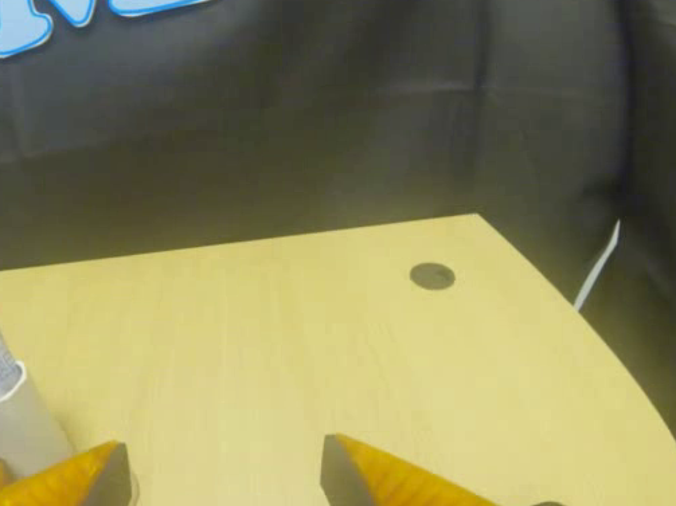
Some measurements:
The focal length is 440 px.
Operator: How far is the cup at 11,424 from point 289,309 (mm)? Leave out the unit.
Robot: 311
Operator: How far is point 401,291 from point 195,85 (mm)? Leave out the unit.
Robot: 377
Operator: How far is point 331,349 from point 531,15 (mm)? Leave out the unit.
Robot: 563
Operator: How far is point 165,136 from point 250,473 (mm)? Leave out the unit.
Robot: 464
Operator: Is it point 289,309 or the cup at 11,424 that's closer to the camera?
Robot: cup at 11,424
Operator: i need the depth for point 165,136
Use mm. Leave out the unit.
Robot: 517
